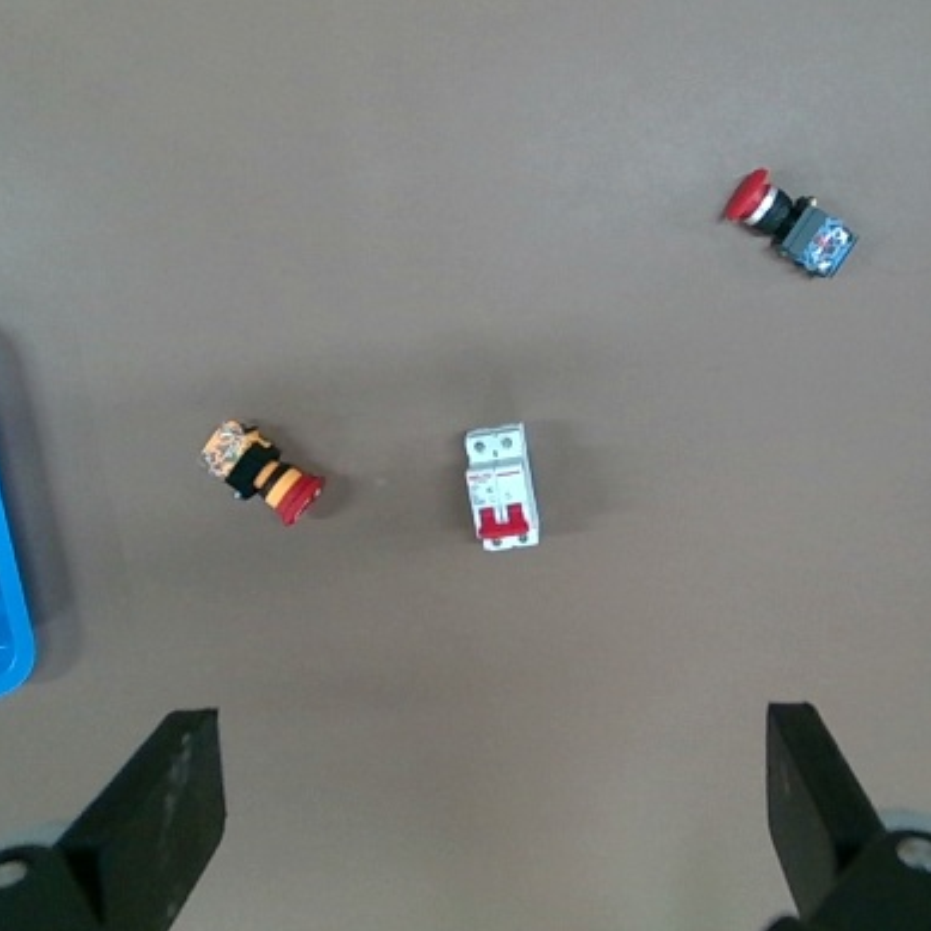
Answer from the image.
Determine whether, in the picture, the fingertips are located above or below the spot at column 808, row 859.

The fingertips appear above the spot at column 808, row 859 in the picture.

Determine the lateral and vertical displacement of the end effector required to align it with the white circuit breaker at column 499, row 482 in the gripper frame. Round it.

Move the gripper 2 cm to the left and 5 cm down.

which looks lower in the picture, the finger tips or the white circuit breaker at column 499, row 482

In the picture, the finger tips appear lower than the white circuit breaker at column 499, row 482.

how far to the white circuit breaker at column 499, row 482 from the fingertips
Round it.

Distance is 41 cm.

